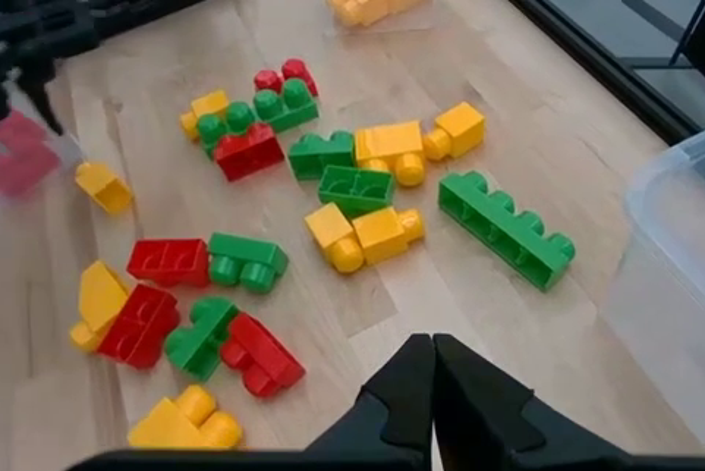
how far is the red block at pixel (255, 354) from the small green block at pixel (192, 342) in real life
Roughly 0.053 m.
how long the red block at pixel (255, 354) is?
Roughly 0.064 m.
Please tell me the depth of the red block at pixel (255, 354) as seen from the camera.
Roughly 0.359 m.
